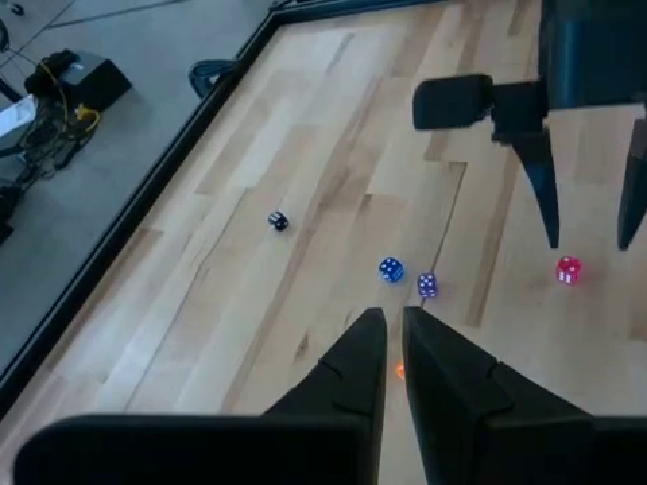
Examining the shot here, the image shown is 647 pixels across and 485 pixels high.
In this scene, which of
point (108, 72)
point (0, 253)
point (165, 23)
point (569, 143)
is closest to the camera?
point (569, 143)

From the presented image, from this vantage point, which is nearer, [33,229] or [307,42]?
[307,42]

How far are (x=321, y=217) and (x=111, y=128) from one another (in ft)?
9.674

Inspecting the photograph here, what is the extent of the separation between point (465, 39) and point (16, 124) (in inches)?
138.35

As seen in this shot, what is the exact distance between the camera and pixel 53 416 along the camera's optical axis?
15.90 inches

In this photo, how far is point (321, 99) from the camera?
531mm

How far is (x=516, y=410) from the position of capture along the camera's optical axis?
0.057 metres

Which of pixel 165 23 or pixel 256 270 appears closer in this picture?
pixel 256 270

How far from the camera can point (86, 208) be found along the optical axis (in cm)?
247.6

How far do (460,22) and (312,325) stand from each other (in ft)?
1.336

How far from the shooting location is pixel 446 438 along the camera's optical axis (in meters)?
0.070

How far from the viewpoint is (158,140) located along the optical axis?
258.6cm

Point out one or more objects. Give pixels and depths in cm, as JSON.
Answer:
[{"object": "red die", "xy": [570, 270], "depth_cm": 28.0}]

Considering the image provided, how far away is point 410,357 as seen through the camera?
0.301 ft

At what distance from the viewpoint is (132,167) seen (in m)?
2.533

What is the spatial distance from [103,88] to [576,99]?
345.1cm

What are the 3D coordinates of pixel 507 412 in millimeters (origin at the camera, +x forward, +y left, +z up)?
(56, -25, -23)

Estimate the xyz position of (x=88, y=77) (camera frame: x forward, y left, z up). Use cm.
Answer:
(298.4, 154.6, 108.9)
